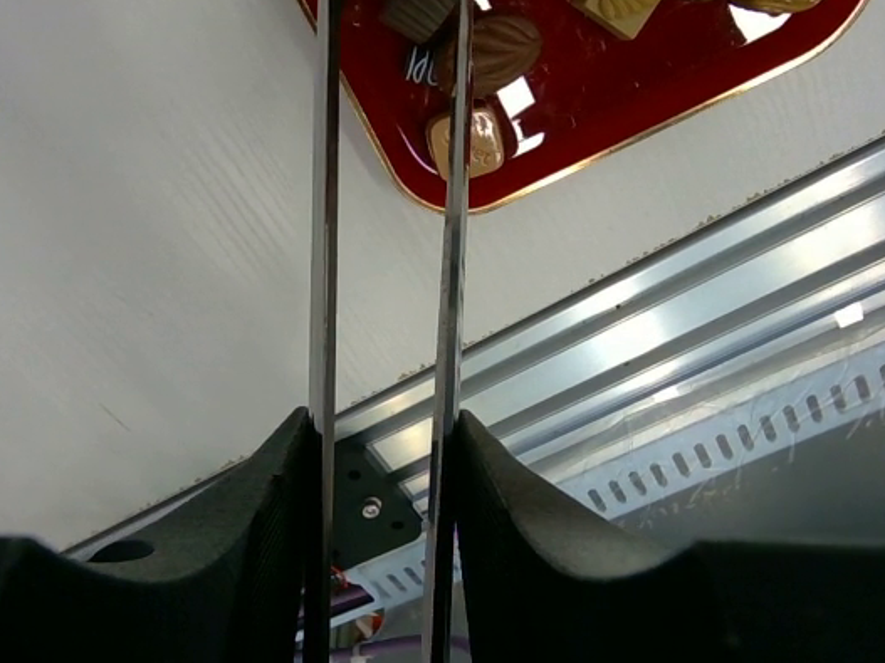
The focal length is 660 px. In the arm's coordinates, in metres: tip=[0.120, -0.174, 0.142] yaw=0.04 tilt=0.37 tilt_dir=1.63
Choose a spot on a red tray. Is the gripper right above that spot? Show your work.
Red tray: pixel (598, 93)
Spot straight below the gripper: (385, 231)
Offset right in the image ≈ 0.075 m
Offset up in the image ≈ 0.055 m
Image right, in the arm's axes = (cos(yaw), sin(yaw)) = (cos(0.04), sin(0.04)) = (0.999, 0.040)
Image up, in the arm's axes = (-sin(yaw), cos(yaw)) = (-0.040, 0.999)
Move = offset right * image right + offset up * image up = 0.075 * (0.999, 0.040) + 0.055 * (-0.040, 0.999) = (0.073, 0.058) m
Target = tip + move = (0.120, -0.174) + (0.073, 0.058) = (0.193, -0.116) m
Length of the move = sqrt(0.073^2 + 0.058^2) = 0.093 m
Lined up (within 0.02 m)? 0.093 >= 0.02, so no
